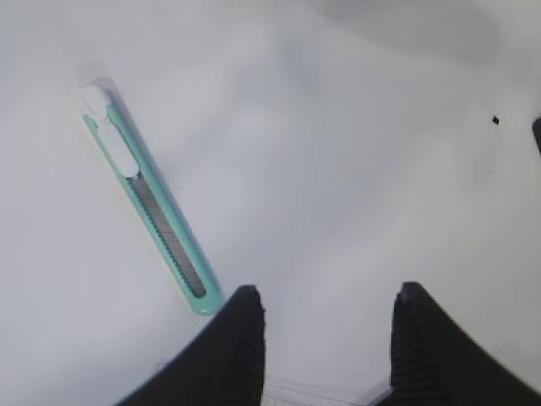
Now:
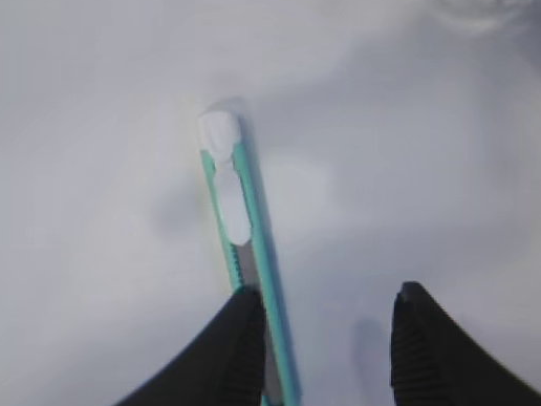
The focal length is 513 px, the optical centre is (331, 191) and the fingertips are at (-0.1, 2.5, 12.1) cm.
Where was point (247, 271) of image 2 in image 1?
[145, 195]
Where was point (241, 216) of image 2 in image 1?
[128, 157]
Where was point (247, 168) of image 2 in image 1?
[122, 121]
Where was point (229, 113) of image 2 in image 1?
[96, 86]
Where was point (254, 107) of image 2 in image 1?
[116, 79]
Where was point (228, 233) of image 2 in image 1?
[121, 170]
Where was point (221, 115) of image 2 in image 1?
[91, 88]
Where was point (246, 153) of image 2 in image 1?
[118, 111]
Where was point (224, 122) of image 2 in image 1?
[94, 91]
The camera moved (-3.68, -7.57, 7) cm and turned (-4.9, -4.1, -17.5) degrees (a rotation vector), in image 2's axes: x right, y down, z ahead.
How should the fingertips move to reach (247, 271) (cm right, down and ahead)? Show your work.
Match in image 1: (145, 195)
Lens distortion: small
Without the rotation = (145, 195) rotated by (4.9, 4.1, 17.5) degrees = (198, 102)
Parallax in y = 102 - 271 = -169 px
Pixels from centre = 102 - 191 = -89 px
Depth = (focal length · move down - pixels from centre · move ahead) / parallax = (513 · (-7.57) - (-89) · 7) / (-169) = (-3883.41 - (-623)) / (-169) = -3260.41 / (-169) = 19.3 cm
Right of the camera = (x - centre x) · depth / focal length = (247 - 331) · 19.3 / 513 = -3.2 cm
Down from the camera = (y - centre y) · depth / focal length = (271 - 191) · 19.3 / 513 = 3.0 cm
From the fingertips = (right, down, depth) - fingertips = (-3.2, 3.0, 19.3) - (-0.1, 2.5, 12.1) = (-3.1, 0.5, 7.2) cm
Between the fingers? no
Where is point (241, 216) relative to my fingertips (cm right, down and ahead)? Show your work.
Match in image 1: (128, 157)
Lens distortion: small
Without the rotation = (128, 157) rotated by (4.9, 4.1, 17.5) degrees = (192, 61)
Parallax in y = 61 - 216 = -155 px
Pixels from centre = 61 - 191 = -130 px
Depth = (focal length · move down - pixels from centre · move ahead) / parallax = (513 · (-7.57) - (-130) · 7) / (-155) = (-3883.41 - (-910)) / (-155) = -2973.41 / (-155) = 19.2 cm
Right of the camera = (x - centre x) · depth / focal length = (241 - 331) · 19.2 / 513 = -3.4 cm
Down from the camera = (y - centre y) · depth / focal length = (216 - 191) · 19.2 / 513 = 0.9 cm
From the fingertips = (right, down, depth) - fingertips = (-3.4, 0.9, 19.2) - (-0.1, 2.5, 12.1) = (-3.3, -1.6, 7.1) cm
Between the fingers? no
